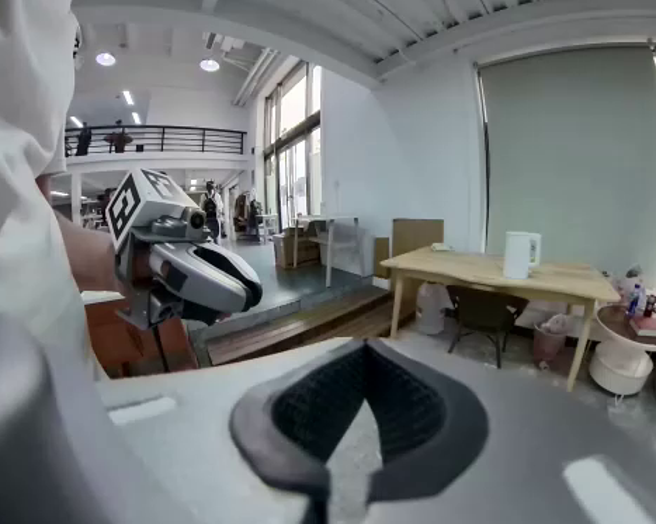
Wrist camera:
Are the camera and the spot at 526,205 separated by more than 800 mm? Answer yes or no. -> yes
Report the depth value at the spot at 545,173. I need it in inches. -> 43.1 in
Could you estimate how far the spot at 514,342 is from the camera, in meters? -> 1.364 m
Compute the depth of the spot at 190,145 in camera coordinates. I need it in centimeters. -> 553.1 cm
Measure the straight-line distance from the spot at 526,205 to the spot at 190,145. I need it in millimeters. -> 7943 mm
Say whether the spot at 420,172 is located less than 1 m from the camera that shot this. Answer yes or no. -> no
